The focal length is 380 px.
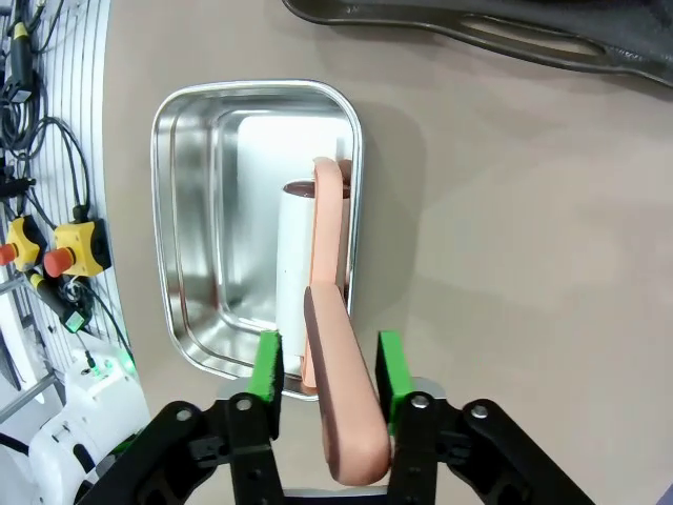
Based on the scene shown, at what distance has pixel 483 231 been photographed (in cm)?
21.9

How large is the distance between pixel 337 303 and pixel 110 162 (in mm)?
254

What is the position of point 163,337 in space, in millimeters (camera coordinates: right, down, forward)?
(-166, 74, 331)

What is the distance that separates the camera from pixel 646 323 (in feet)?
0.657

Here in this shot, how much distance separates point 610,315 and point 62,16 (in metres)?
0.814

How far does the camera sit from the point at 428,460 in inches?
3.25

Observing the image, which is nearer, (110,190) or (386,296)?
(386,296)

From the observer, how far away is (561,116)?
18.3 centimetres

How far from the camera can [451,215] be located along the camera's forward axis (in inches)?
8.73

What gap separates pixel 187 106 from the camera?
0.661 feet

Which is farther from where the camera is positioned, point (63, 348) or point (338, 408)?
point (63, 348)

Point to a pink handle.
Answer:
(331, 347)

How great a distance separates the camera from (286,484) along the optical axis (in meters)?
0.355

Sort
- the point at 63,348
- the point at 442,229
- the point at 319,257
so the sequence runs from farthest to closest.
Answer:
the point at 63,348 → the point at 442,229 → the point at 319,257

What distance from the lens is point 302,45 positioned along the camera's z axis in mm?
213

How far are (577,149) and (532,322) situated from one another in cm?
11.4

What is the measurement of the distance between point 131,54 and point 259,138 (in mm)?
146

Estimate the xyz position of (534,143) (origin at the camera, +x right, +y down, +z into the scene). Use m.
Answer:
(0.114, -0.067, 0.193)
